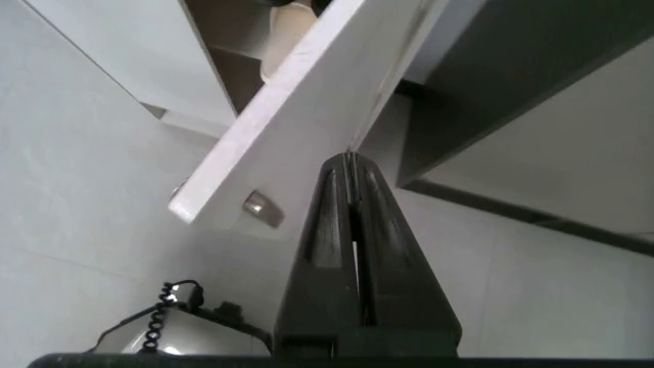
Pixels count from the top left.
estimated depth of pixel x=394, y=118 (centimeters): 107.6
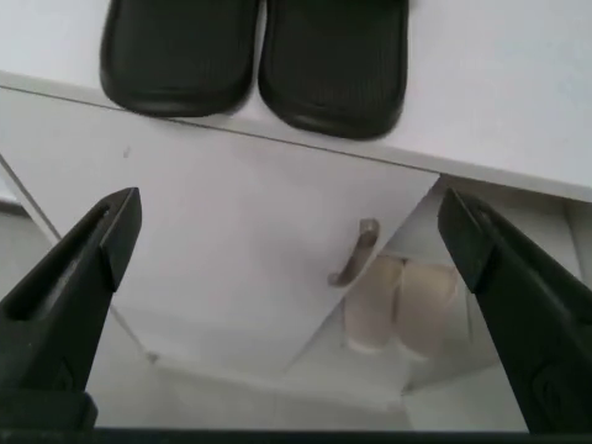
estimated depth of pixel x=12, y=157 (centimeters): 26.3
